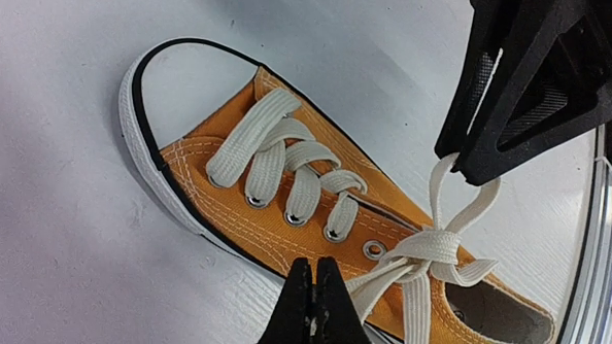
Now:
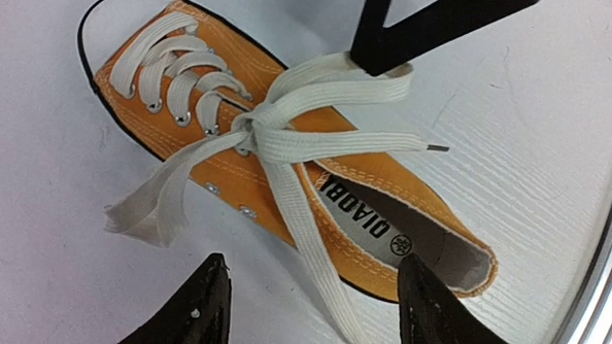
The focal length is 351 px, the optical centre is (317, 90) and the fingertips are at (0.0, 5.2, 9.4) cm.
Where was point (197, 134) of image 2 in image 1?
[313, 235]
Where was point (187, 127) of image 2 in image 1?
[301, 226]
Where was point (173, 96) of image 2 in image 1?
[297, 194]
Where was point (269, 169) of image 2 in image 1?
[409, 285]
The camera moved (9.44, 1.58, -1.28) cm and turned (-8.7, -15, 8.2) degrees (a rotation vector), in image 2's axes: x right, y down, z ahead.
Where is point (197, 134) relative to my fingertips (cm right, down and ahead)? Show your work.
In image 1: (313, 235)
Lens distortion: small
Without the rotation = (313, 235) rotated by (8.7, 15, -8.2) degrees = (422, 173)
Parallax in x = 422 − 197 = 225 px
Pixels from centre = 422 − 317 = 105 px
Depth = (focal length × move right − pixels from centre × move ahead) / parallax = (351 × 9.44 − 105 × (-1.28)) / 225 = (3313.44 − (-134.4)) / 225 = 3447.84 / 225 = 15.3 cm
Right of the camera ≈ -5.5 cm
Down from the camera ≈ 2.0 cm
Offset = (right, down, depth) − fingertips = (-5.5, 2.0, 15.3) − (0.0, 5.2, 9.4) = (-5.5, -3.2, 5.9) cm
Between the fingers? no
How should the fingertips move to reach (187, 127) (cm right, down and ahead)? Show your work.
In image 1: (301, 226)
Lens distortion: small
Without the rotation = (301, 226) rotated by (8.7, 15, -8.2) degrees = (408, 165)
Parallax in x = 408 − 187 = 221 px
Pixels from centre = 408 − 317 = 91 px
Depth = (focal length × move right − pixels from centre × move ahead) / parallax = (351 × 9.44 − 91 × (-1.28)) / 221 = (3313.44 − (-116.48)) / 221 = 3429.92 / 221 = 15.5 cm
Right of the camera ≈ -6.1 cm
Down from the camera ≈ 1.7 cm
Offset = (right, down, depth) − fingertips = (-6.1, 1.7, 15.5) − (0.0, 5.2, 9.4) = (-6.1, -3.5, 6.1) cm
Between the fingers? no
